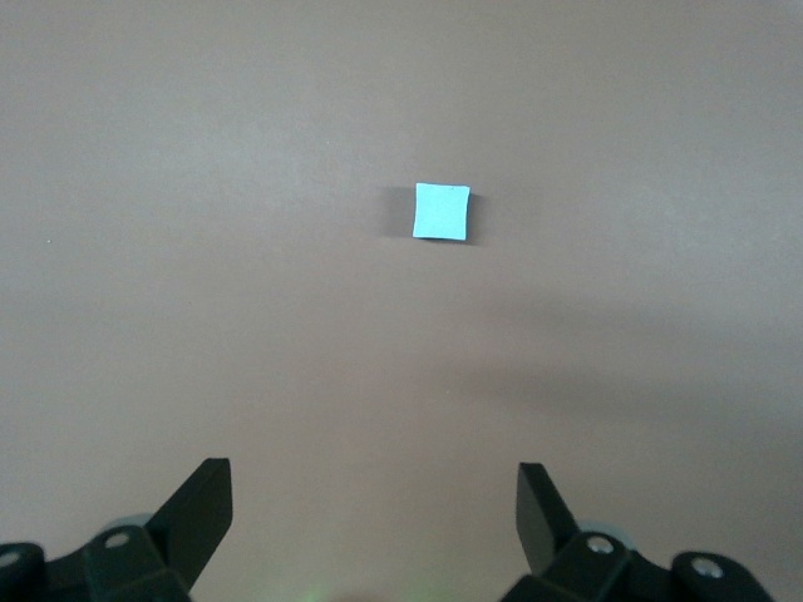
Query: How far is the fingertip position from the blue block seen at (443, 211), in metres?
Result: approx. 0.413 m
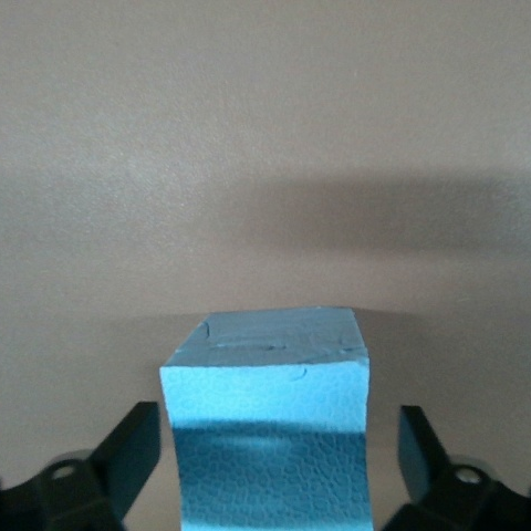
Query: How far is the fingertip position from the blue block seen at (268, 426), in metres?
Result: approx. 0.051 m
